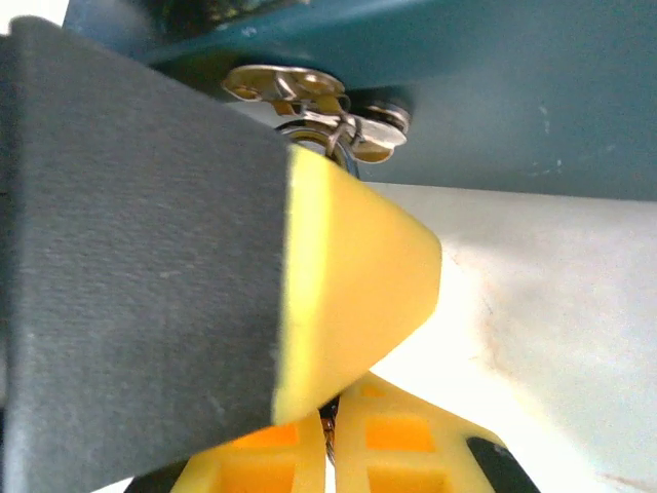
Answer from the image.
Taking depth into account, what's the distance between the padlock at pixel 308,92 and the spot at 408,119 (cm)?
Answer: 2.1 cm
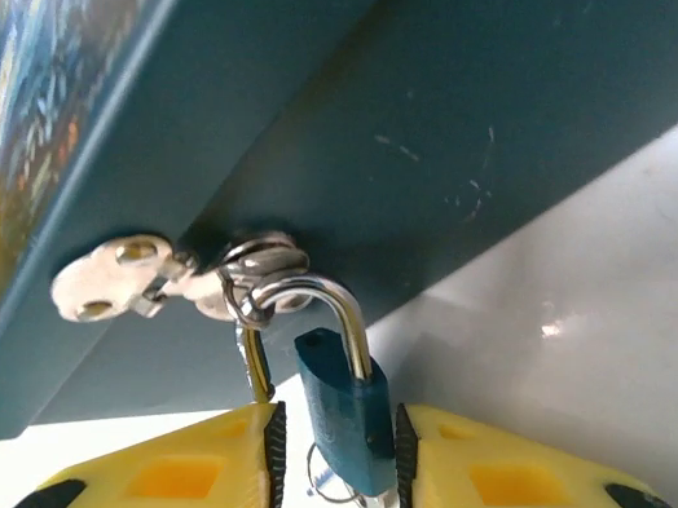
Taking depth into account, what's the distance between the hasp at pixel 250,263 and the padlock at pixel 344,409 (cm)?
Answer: 3.4 cm
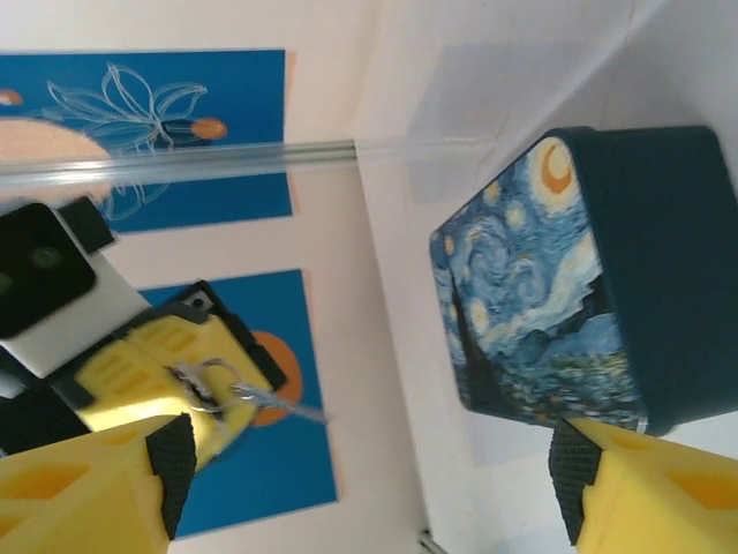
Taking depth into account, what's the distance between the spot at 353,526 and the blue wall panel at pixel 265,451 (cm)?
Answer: 19.2 cm
